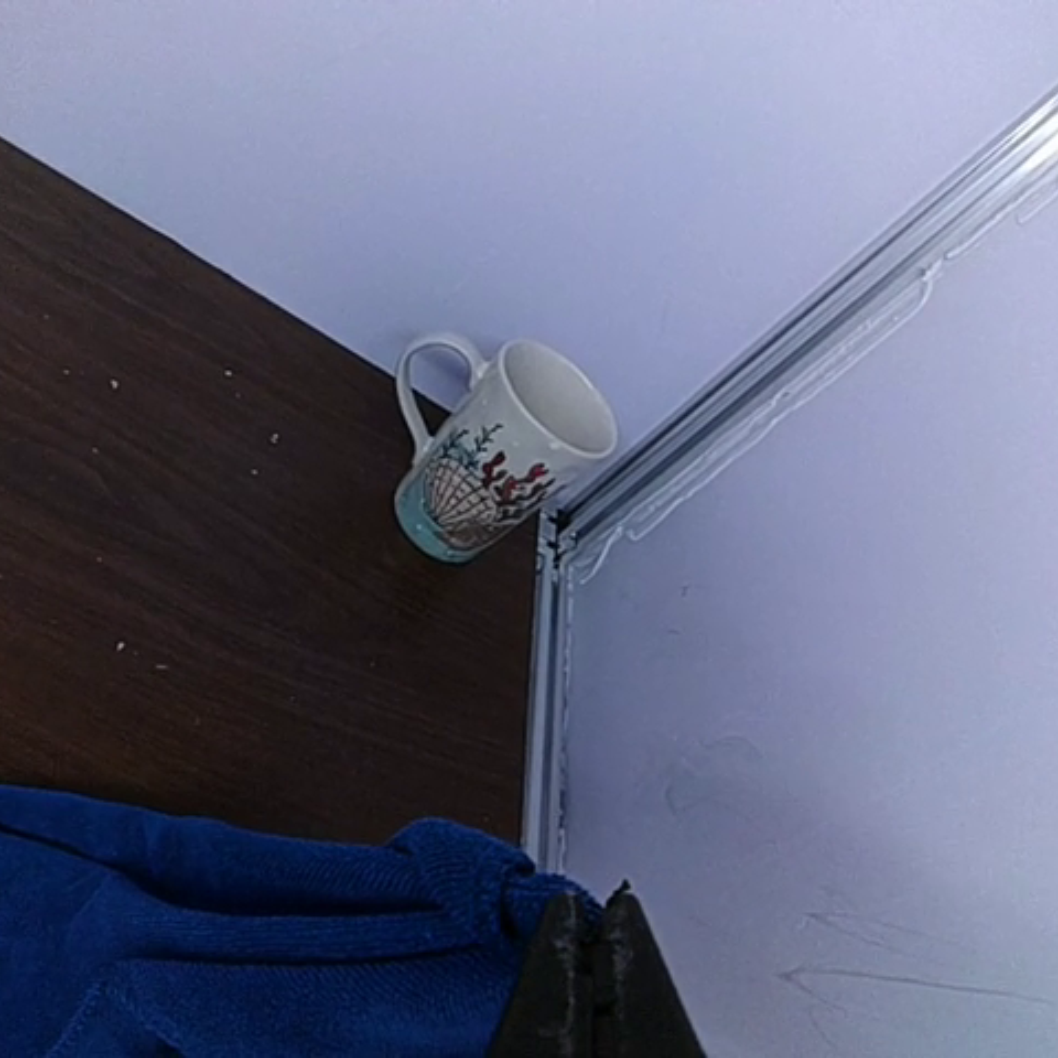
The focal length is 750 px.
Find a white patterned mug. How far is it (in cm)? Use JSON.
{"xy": [514, 413], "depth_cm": 41.7}
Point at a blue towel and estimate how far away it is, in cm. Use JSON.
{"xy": [45, 924], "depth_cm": 19.5}
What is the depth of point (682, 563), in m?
0.544
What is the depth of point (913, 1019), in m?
0.246
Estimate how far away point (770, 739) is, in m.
0.399
